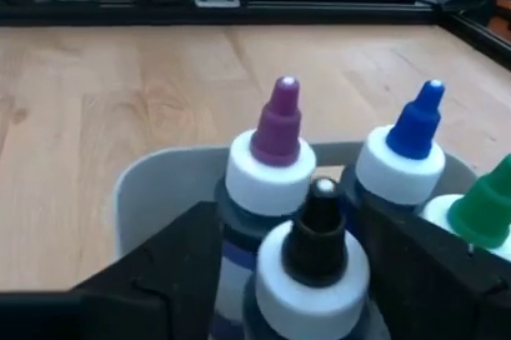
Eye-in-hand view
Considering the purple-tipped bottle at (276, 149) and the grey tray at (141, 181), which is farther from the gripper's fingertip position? the grey tray
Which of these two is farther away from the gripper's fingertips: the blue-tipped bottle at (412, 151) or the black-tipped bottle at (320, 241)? the blue-tipped bottle
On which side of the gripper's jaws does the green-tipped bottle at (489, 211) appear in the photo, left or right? right
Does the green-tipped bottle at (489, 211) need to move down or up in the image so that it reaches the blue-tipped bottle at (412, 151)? up
